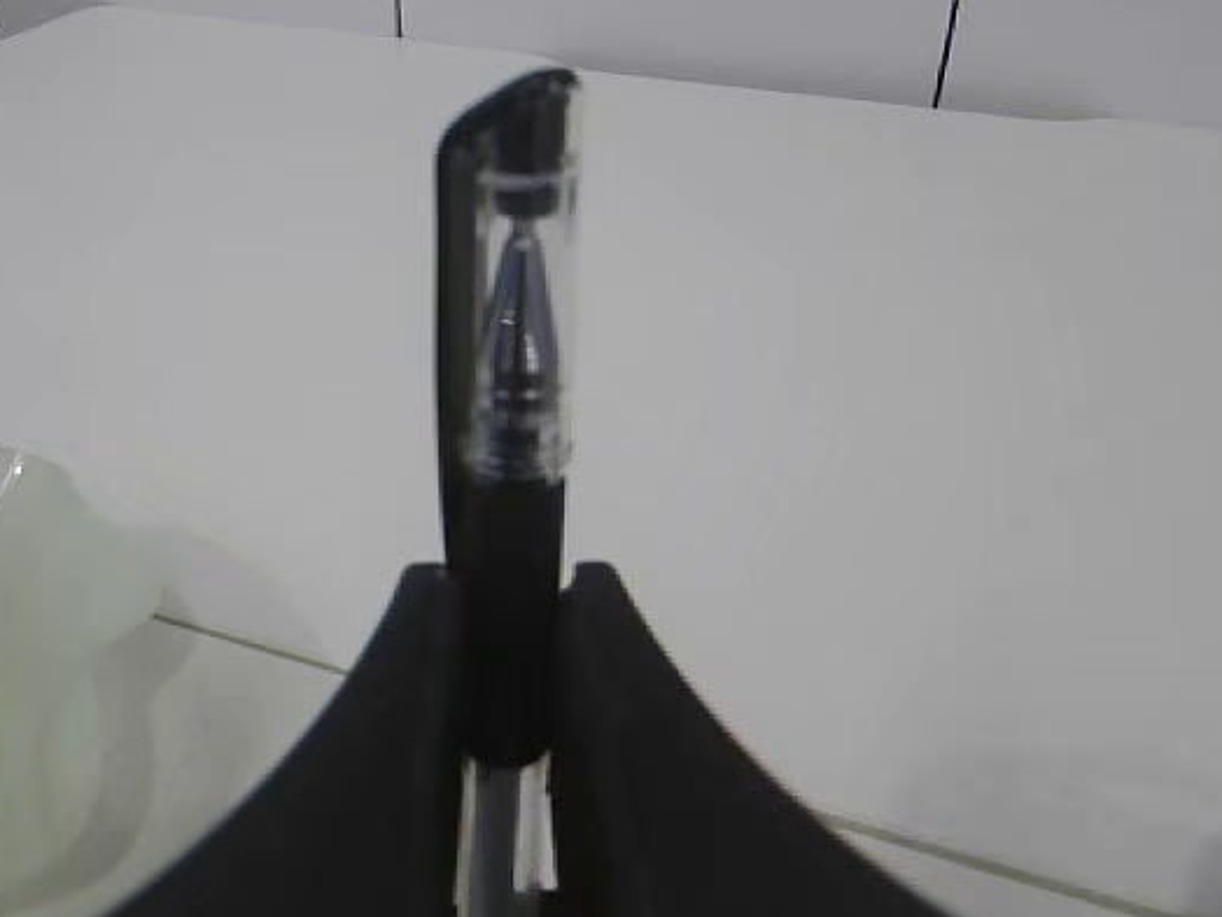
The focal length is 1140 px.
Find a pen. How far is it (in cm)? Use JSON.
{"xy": [504, 162], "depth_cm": 9.6}
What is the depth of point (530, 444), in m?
0.105
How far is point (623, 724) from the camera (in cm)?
8.5
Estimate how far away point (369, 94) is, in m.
0.769
